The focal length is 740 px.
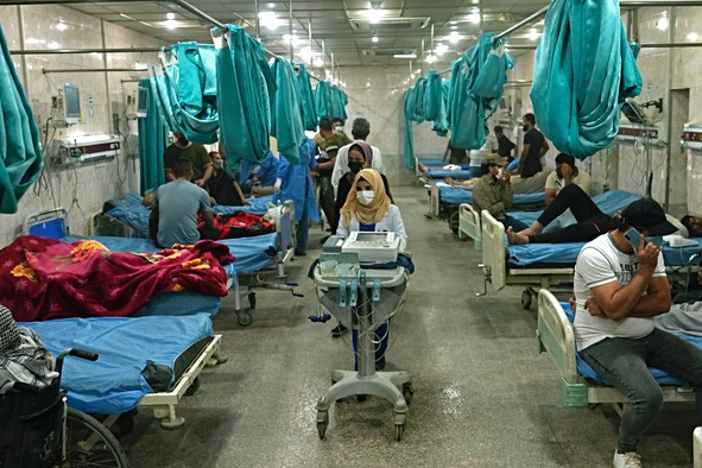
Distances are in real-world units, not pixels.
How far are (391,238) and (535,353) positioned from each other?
1746 mm

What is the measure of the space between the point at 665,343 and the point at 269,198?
22.5 ft

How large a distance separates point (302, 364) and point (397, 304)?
56.6 inches

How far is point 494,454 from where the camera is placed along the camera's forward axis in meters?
3.90

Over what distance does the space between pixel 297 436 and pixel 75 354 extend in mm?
1408

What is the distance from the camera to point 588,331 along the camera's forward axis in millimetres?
3694

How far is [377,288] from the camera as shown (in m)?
4.03

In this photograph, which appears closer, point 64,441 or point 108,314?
point 64,441

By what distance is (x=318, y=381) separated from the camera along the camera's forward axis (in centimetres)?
502

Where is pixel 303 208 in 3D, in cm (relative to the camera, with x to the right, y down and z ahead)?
(-56, -30, 879)

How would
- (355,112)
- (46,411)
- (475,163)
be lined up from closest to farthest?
1. (46,411)
2. (475,163)
3. (355,112)

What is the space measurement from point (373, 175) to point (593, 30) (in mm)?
1950

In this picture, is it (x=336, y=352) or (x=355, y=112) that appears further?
(x=355, y=112)

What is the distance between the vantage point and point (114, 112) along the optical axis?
35.7 feet

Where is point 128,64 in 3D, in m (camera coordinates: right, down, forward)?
(-3.49, -2.67, 11.86)

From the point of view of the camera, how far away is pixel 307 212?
8.85m

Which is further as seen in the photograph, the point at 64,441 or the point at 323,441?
the point at 323,441

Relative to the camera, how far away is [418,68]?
730 inches

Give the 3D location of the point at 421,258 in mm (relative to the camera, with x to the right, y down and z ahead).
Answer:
(862, 298, 9075)

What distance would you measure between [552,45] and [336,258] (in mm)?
1618

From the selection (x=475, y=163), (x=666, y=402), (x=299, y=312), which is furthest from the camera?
(x=475, y=163)

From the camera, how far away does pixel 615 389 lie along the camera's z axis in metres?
3.68

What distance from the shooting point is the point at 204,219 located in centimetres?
637
